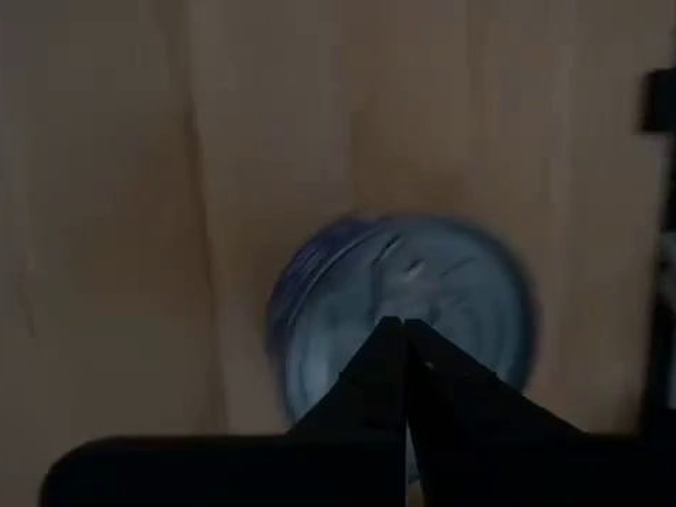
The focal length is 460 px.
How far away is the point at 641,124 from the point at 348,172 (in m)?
0.138

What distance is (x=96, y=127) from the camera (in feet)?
0.436

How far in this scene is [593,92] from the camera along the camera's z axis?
0.597ft

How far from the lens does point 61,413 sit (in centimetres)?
14.7

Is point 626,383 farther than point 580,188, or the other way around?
point 626,383

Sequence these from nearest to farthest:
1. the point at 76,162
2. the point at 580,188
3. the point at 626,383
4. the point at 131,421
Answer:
the point at 76,162 < the point at 131,421 < the point at 580,188 < the point at 626,383

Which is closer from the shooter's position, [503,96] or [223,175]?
[223,175]

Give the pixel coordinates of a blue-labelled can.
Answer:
(441, 289)

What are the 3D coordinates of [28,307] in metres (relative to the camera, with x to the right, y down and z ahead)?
(-0.090, 0.016, 0.138)

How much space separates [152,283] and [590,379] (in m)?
0.205

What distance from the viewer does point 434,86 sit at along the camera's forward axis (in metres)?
0.161

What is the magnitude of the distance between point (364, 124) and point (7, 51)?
0.330 feet

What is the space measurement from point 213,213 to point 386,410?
0.340 ft

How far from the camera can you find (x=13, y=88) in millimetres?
125

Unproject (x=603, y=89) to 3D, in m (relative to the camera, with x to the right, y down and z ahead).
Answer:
(0.111, -0.069, 0.183)

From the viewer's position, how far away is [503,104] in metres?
0.171

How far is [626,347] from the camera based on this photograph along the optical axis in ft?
0.723

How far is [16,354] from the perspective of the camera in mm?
140
